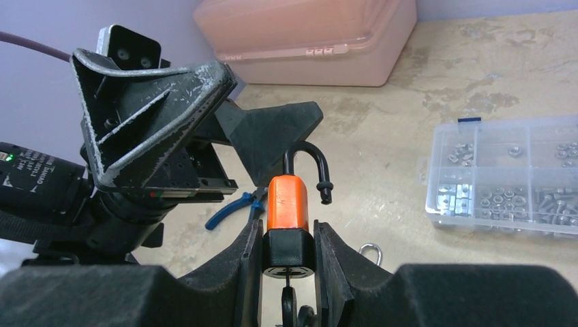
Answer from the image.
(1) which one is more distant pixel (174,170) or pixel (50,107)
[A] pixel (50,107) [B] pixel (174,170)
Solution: A
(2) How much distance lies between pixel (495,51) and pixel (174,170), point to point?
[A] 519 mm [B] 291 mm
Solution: A
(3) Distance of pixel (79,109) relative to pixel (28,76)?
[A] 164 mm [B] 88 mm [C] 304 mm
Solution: B
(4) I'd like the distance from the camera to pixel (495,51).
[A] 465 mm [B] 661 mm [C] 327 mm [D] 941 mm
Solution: A
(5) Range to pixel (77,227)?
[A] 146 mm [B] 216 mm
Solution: B
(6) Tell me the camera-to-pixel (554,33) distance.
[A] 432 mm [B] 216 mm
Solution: A
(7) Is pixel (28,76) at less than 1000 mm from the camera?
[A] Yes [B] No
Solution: A
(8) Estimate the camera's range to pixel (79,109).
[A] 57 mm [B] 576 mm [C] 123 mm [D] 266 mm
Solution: B
